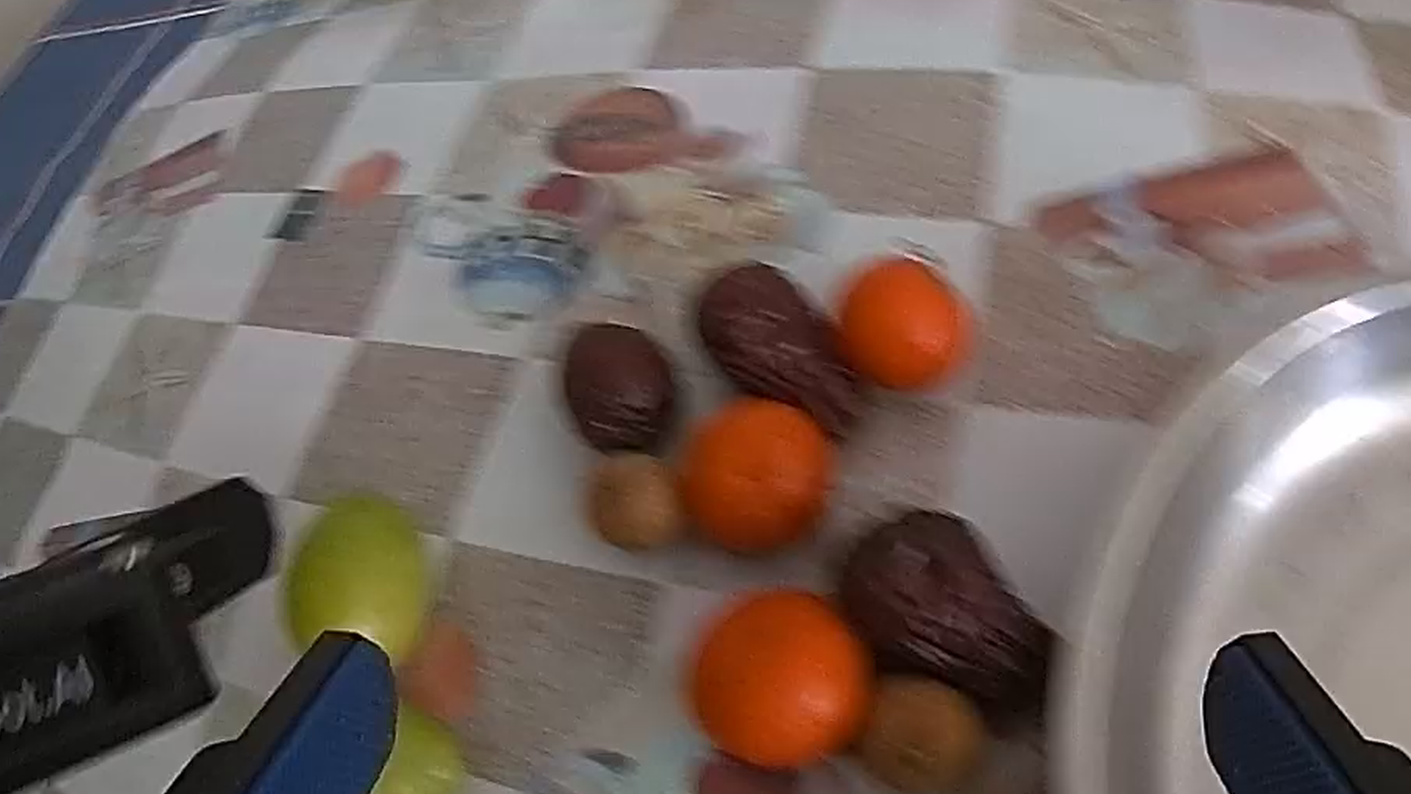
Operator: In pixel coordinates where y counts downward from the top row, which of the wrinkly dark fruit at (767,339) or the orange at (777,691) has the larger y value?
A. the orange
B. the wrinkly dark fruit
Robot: A.
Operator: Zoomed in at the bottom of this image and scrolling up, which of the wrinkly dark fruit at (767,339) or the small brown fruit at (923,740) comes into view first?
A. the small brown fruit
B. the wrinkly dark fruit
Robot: A.
